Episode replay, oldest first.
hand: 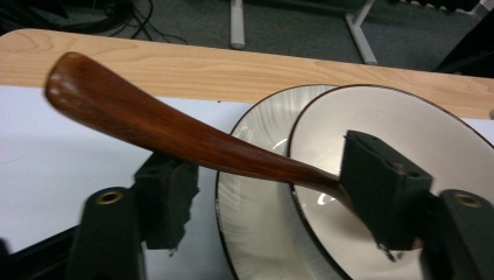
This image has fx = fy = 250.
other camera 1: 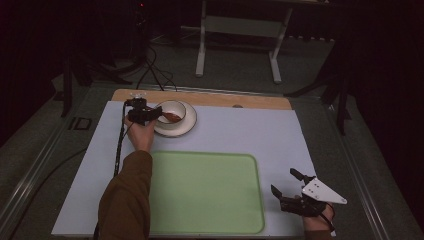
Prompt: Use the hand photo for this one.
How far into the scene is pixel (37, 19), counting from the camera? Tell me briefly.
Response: The z-distance from the camera to pixel (37, 19) is 36.3 inches.

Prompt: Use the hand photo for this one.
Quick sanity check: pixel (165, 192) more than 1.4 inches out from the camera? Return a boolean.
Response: True

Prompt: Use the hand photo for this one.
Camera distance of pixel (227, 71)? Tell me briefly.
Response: Pixel (227, 71) is at a depth of 10.4 inches.

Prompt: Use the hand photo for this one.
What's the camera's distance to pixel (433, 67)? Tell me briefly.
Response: The distance between the lens and pixel (433, 67) is 58.9 inches.

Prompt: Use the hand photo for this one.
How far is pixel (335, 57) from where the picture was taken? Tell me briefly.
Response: The camera's distance to pixel (335, 57) comes out to 53.7 inches.

